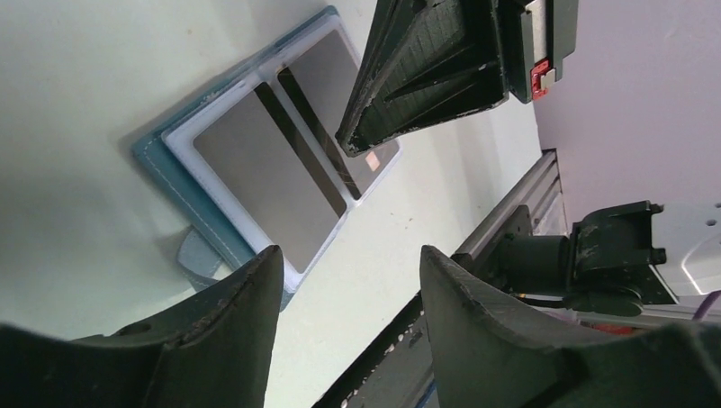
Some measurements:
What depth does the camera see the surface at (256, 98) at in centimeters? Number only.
18.6
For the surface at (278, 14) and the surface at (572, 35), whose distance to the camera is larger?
surface at (278, 14)
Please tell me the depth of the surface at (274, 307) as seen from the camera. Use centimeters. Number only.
13.1
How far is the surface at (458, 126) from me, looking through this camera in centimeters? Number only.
38.0
